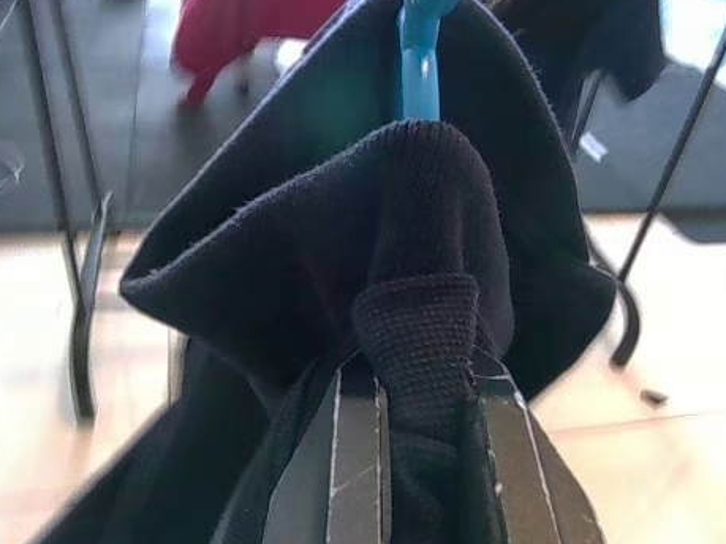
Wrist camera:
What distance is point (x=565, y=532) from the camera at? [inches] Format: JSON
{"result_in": 2.5}
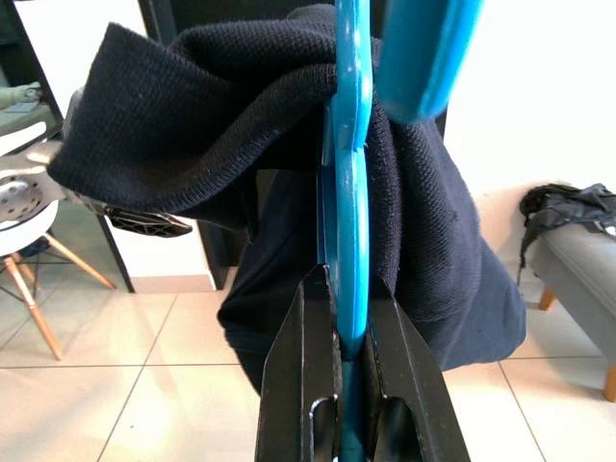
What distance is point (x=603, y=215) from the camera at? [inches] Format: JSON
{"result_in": 40.5}
